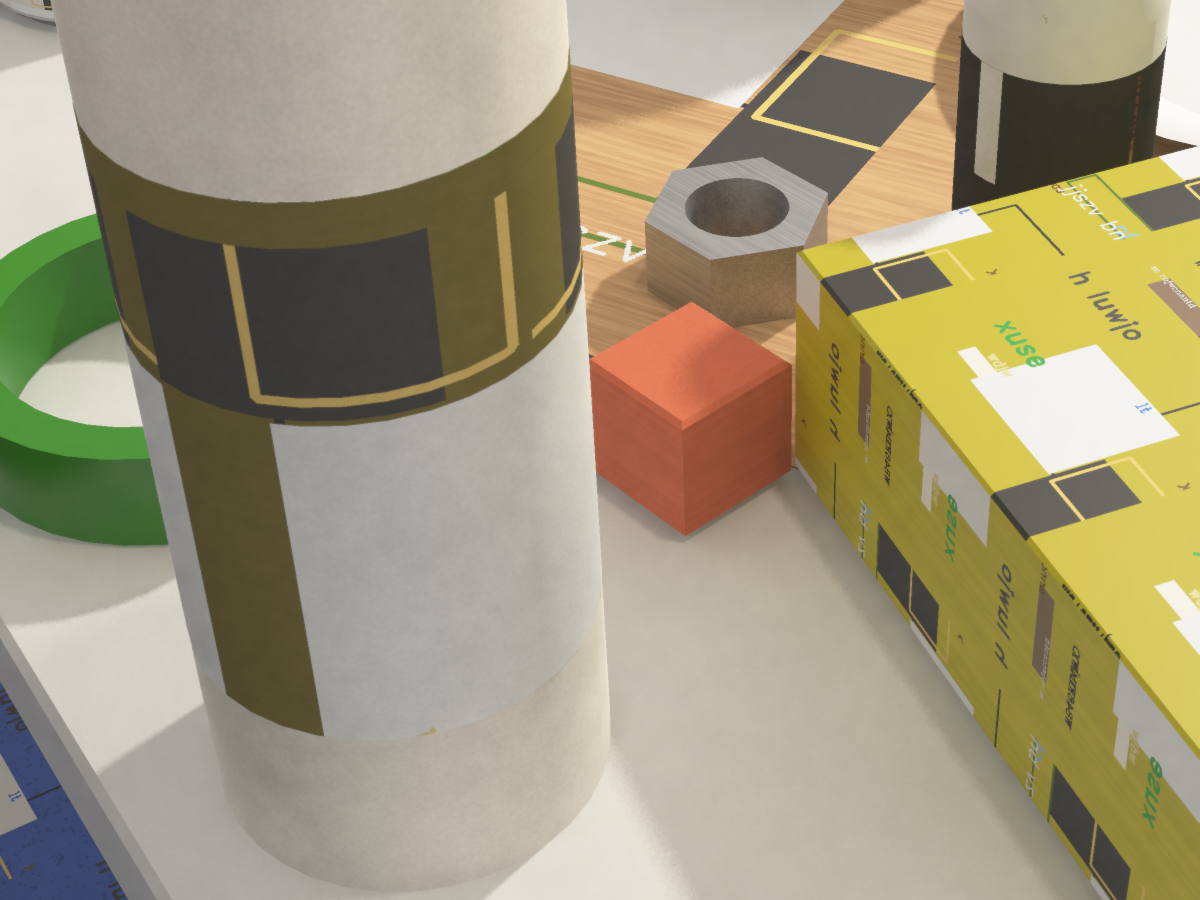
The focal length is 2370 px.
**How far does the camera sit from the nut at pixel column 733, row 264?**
54.4 centimeters.

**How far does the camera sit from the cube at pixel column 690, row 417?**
48.2 centimeters.

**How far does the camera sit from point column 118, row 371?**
55.5 centimeters.

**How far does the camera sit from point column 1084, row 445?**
42.8 centimeters.

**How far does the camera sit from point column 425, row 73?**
32.8 centimeters.

